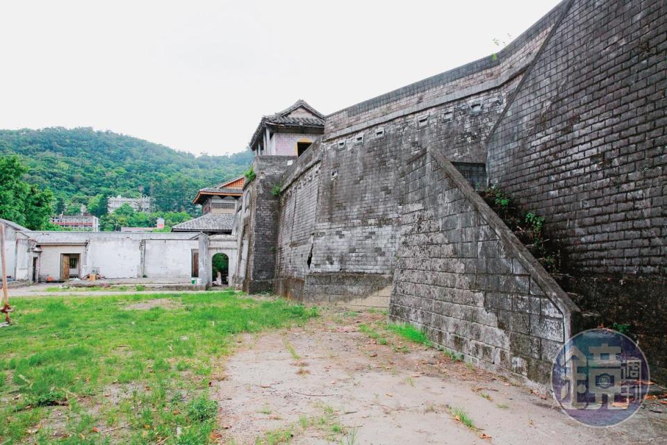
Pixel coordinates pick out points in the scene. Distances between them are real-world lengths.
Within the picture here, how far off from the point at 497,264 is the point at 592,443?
234cm

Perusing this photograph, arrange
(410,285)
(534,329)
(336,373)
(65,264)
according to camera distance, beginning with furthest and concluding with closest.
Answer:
(65,264) > (410,285) > (336,373) > (534,329)

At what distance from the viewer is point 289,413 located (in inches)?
155

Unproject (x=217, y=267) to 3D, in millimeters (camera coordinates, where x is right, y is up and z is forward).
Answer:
(-9370, -3608, 33094)

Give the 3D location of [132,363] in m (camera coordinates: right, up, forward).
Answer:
(-2.80, -1.96, 5.73)

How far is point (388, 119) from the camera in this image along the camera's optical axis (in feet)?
41.4

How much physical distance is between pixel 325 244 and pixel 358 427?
10725 millimetres

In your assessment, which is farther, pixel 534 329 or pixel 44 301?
pixel 44 301

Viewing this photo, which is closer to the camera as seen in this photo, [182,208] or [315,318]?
[315,318]

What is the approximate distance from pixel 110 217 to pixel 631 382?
200 ft

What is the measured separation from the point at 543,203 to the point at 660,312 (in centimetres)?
230

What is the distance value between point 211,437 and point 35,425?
1.68 metres

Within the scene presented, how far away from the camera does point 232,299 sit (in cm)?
1573

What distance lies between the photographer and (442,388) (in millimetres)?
4691

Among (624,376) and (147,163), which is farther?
(147,163)

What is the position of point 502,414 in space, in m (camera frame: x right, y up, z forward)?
(1.60, -1.81, 3.88)

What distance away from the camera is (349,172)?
1392 cm

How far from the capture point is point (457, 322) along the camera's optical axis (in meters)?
5.99

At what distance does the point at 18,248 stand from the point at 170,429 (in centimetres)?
2704

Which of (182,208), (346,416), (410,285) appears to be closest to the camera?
(346,416)

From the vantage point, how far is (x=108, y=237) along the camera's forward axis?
26141 millimetres

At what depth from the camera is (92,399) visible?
4332 millimetres

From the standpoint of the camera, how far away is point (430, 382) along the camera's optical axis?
194 inches
